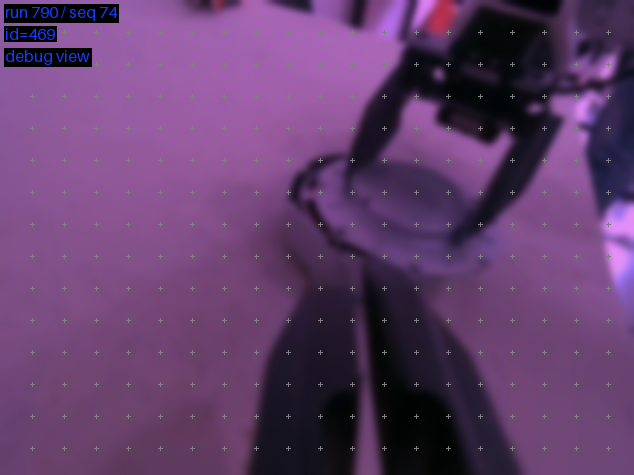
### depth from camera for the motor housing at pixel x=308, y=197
20.0 cm

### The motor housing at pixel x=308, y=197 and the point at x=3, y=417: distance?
14.7 cm

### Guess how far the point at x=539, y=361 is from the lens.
18.5 cm

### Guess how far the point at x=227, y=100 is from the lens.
32.8 cm

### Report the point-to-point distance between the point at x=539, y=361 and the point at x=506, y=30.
15.8 cm

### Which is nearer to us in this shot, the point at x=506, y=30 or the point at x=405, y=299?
the point at x=405, y=299

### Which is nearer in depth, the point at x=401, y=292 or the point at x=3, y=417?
the point at x=401, y=292

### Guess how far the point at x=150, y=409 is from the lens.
13.6 cm

